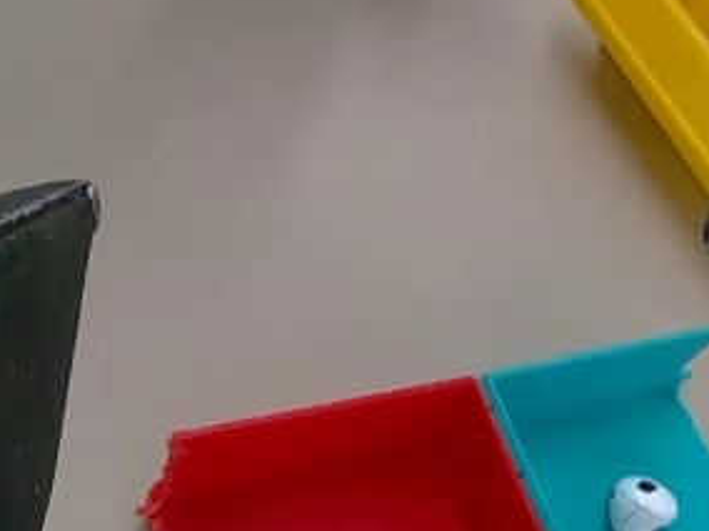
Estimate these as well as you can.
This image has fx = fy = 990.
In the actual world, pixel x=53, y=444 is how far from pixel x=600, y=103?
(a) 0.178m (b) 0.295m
b
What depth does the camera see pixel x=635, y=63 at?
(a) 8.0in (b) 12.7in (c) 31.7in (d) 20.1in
b
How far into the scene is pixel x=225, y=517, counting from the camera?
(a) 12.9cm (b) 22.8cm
b
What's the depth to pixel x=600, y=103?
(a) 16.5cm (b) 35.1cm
b
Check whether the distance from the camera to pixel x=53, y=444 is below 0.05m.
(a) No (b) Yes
a
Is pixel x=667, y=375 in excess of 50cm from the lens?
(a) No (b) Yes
a
